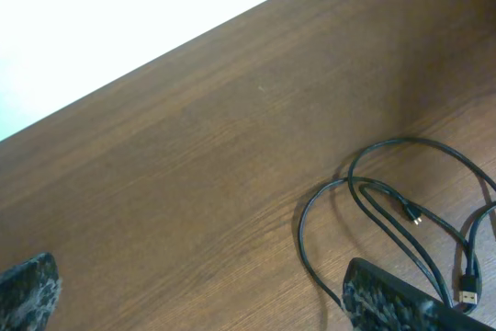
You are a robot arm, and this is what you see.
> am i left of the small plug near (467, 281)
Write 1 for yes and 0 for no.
1
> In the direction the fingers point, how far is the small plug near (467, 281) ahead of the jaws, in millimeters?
About 180 mm along the axis.
